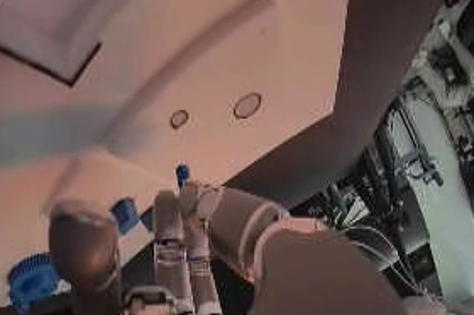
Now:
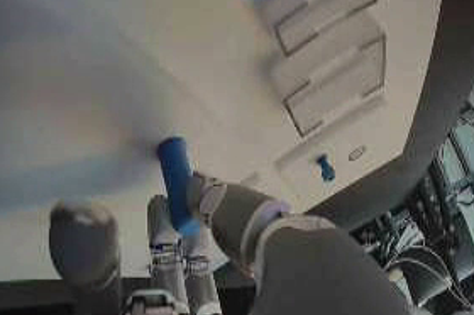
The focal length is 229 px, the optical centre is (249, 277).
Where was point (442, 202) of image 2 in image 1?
[390, 175]
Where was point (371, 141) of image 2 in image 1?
[272, 86]
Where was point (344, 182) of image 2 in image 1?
[248, 152]
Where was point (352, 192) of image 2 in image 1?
[270, 165]
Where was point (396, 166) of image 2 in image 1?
[329, 130]
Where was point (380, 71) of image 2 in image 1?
out of view
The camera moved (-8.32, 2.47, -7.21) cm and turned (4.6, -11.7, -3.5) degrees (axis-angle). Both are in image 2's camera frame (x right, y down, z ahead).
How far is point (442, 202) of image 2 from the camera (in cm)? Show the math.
Same point in image 1: (390, 175)
Lens distortion: too large to triangulate
Depth ≈ 52.9 cm
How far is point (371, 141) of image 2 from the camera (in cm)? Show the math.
Same point in image 1: (272, 86)
Lens distortion: too large to triangulate
Depth ≈ 21.6 cm
